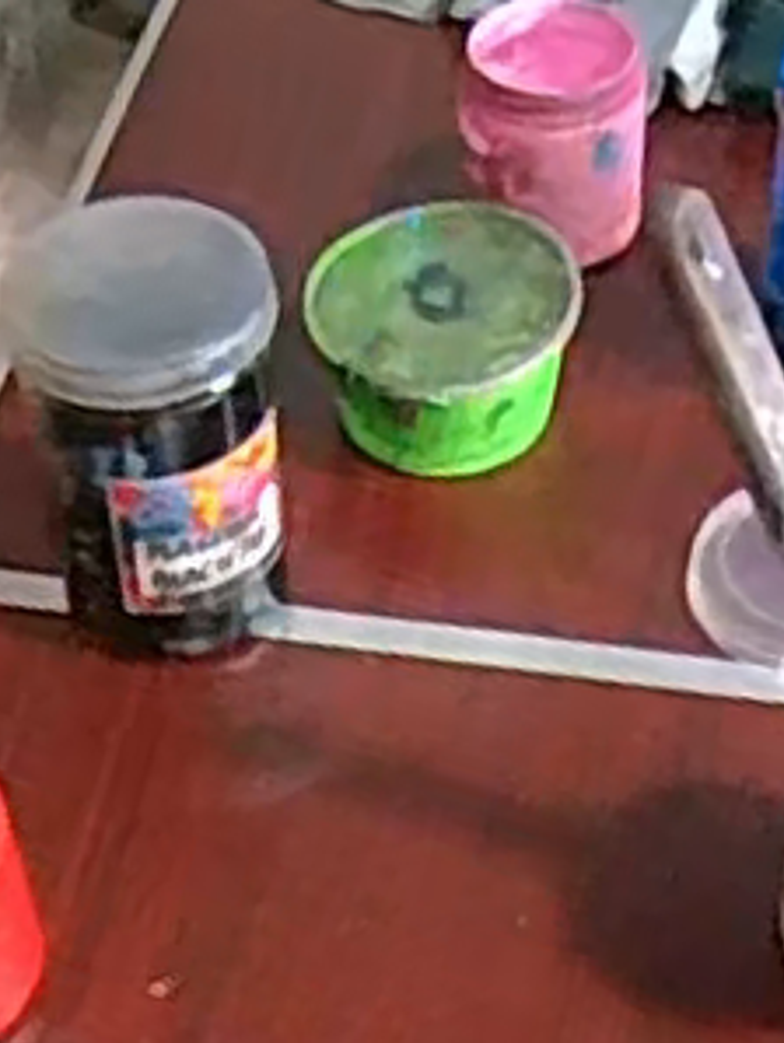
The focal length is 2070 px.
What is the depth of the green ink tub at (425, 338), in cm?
88.8
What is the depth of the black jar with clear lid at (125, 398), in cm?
79.2
